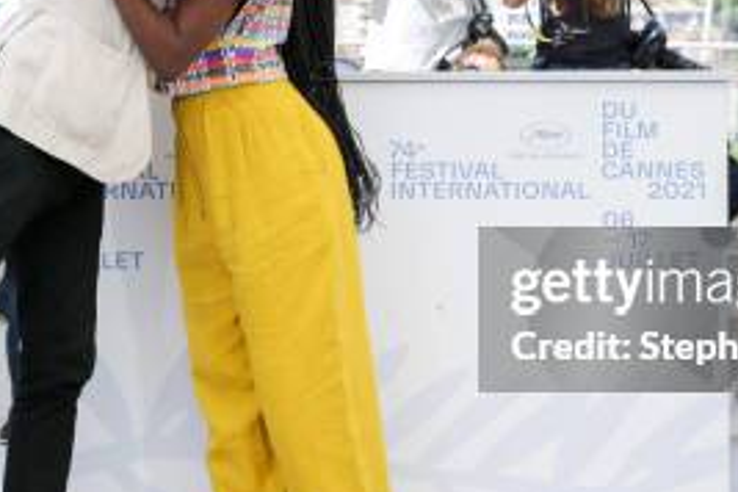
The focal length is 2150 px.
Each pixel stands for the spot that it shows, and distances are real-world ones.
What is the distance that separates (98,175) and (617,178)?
1131 mm

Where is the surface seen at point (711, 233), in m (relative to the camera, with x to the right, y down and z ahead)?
(0.71, -0.03, 4.44)

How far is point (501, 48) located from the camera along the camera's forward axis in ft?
19.1

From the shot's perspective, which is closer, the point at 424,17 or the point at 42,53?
the point at 42,53

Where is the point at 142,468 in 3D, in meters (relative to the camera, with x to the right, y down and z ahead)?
(-0.46, 0.45, 4.40)

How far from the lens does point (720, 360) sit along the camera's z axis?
442 centimetres

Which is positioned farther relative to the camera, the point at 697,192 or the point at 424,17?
the point at 424,17

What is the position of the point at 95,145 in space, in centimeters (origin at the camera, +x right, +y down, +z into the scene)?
(-49, -18, 386)

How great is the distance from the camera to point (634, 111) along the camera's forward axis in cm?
440

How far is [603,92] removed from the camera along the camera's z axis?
14.5 ft

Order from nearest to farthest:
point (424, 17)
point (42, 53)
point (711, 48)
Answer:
point (42, 53), point (424, 17), point (711, 48)

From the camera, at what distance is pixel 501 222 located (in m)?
4.40

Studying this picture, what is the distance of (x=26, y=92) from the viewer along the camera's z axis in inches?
151

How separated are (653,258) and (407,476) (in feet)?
2.20

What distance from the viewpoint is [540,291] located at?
172 inches

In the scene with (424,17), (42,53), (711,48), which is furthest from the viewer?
(711,48)

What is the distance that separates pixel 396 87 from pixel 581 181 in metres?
0.42

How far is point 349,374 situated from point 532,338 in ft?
1.63

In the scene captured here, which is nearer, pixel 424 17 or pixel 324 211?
pixel 324 211

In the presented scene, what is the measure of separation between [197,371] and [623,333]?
0.89 m

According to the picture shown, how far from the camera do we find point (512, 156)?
4398mm

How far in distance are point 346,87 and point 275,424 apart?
0.73m

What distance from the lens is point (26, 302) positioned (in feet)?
13.3
